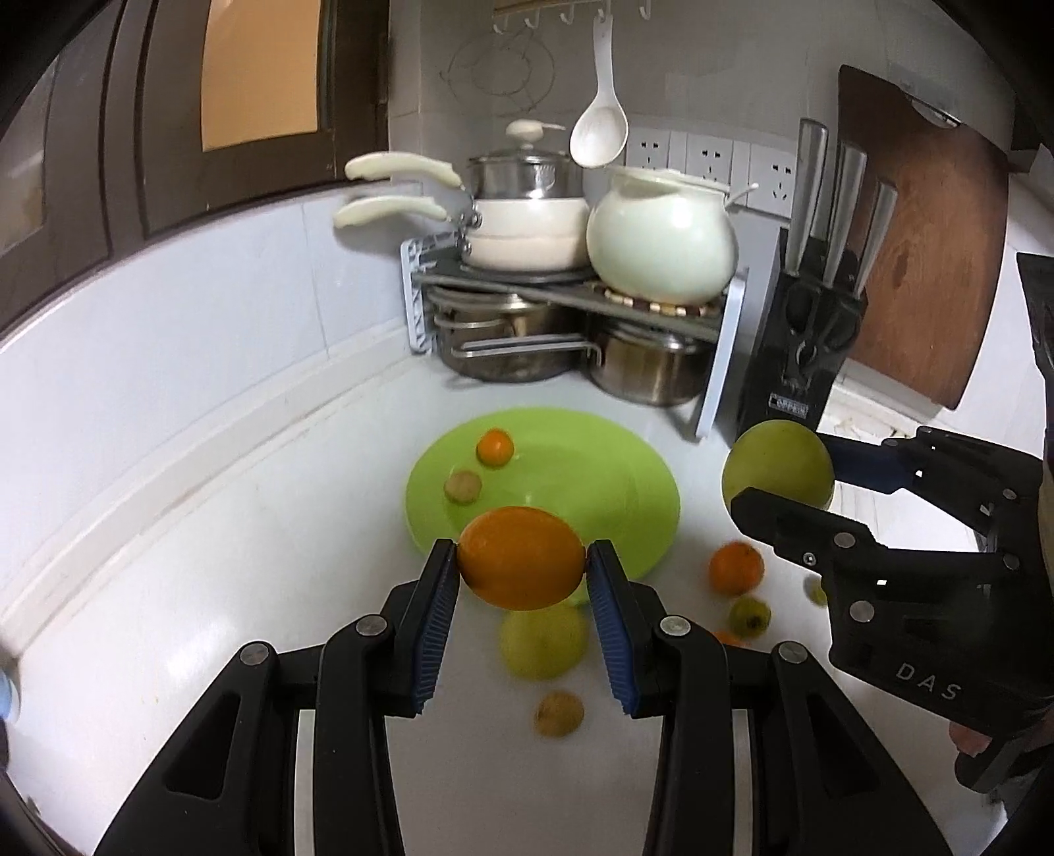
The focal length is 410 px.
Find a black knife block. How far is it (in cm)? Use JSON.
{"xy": [810, 331], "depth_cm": 27.9}
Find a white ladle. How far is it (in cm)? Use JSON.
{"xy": [601, 129], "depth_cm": 35.1}
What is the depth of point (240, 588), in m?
0.251
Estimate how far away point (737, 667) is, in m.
0.067
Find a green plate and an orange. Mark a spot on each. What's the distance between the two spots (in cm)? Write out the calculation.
Green plate: at (576, 465), depth ≈ 36.9 cm
Orange: at (521, 557), depth ≈ 10.7 cm
Offset in the image plane ≈ 5.1 cm
Depth offset = 36.9 − 10.7 = 26.2 cm
Total distance = √(offset in the image plane² + depth offset²) = √(5.1² + 26.2²) = 26.7 cm
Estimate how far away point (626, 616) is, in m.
0.084
